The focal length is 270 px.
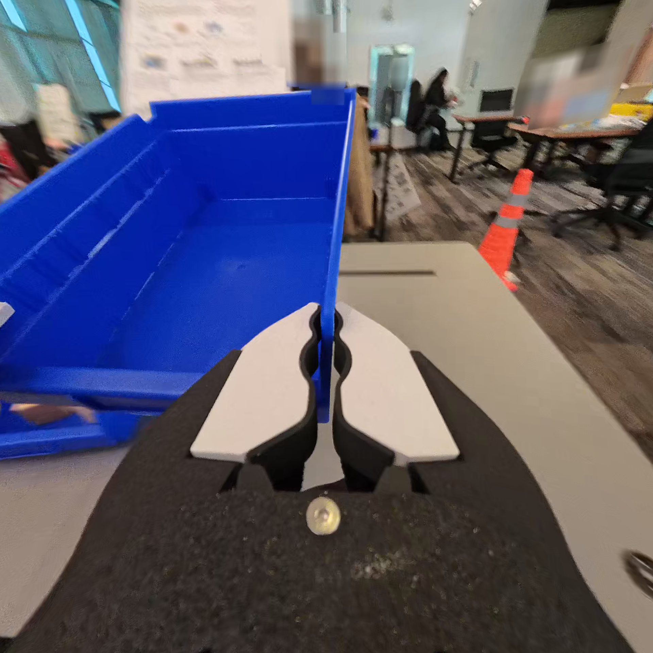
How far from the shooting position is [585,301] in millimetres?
1689

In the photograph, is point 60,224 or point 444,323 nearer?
point 60,224

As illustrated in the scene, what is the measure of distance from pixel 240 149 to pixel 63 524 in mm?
436

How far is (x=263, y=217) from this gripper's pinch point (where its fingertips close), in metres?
0.222

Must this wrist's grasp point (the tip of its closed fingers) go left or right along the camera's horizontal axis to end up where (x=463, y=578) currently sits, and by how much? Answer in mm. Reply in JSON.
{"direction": "right", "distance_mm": 22}

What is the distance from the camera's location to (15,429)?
0.365m

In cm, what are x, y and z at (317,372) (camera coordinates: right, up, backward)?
(-0.5, -2.4, -14.4)

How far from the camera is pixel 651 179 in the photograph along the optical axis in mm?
1953

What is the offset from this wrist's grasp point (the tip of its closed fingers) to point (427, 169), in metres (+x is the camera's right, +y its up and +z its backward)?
(1.668, 2.586, -4.386)

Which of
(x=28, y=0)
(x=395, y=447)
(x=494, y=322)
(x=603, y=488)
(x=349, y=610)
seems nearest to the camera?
(x=349, y=610)

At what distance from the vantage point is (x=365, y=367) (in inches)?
3.45

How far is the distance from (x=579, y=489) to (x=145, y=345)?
0.443 meters

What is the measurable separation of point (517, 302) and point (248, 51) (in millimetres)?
656

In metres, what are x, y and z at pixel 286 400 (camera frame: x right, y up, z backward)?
(-0.011, -0.020, -0.076)

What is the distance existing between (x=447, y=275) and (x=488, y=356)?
251 millimetres

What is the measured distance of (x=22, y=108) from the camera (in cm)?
399.5

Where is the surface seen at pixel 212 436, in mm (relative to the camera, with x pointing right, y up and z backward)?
(-28, -27, -67)

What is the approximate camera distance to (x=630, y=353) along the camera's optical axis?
1355 millimetres

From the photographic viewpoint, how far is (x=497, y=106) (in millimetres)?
3683

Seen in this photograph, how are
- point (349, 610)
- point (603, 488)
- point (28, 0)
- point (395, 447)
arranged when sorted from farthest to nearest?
point (28, 0) > point (603, 488) > point (395, 447) > point (349, 610)

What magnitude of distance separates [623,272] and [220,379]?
2804mm

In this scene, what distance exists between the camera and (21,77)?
4.054 meters

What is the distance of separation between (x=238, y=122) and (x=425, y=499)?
354 millimetres

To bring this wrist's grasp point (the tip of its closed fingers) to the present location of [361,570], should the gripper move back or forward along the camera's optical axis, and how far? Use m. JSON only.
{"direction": "back", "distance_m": 0.101}

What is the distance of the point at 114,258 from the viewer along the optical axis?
23.2cm

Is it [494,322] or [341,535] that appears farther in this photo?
[494,322]

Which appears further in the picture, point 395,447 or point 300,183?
point 300,183
